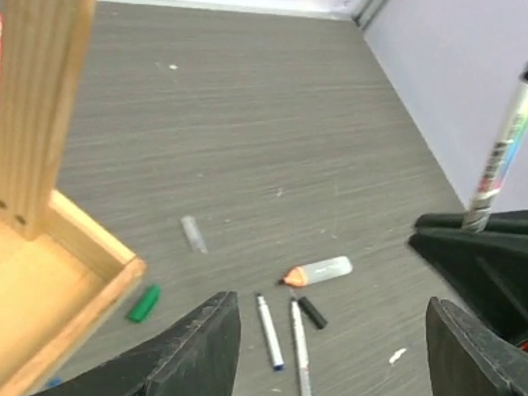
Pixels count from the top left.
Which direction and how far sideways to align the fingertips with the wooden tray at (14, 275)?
27.9 centimeters left.

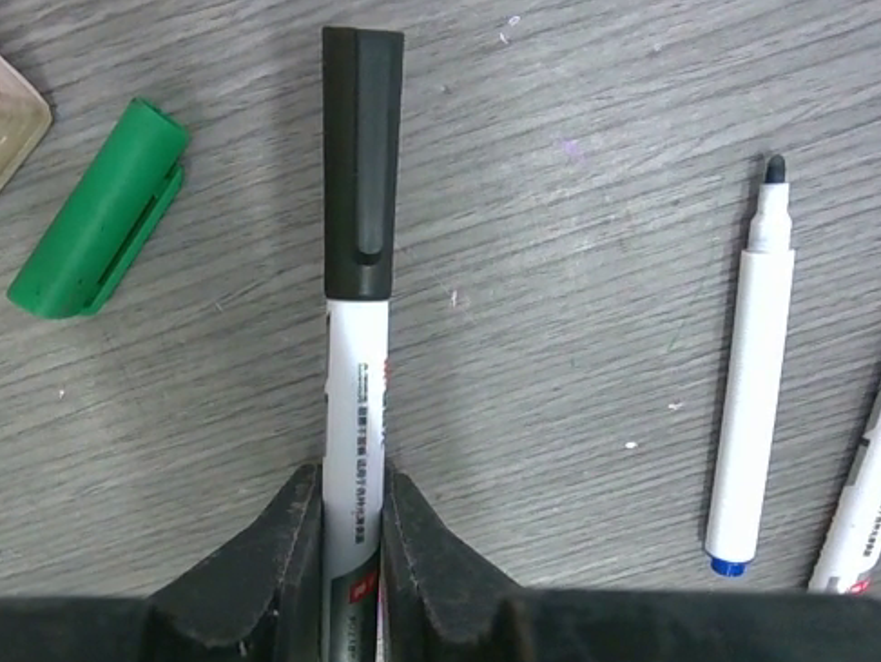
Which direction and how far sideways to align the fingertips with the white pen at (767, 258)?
7.8 centimeters right.

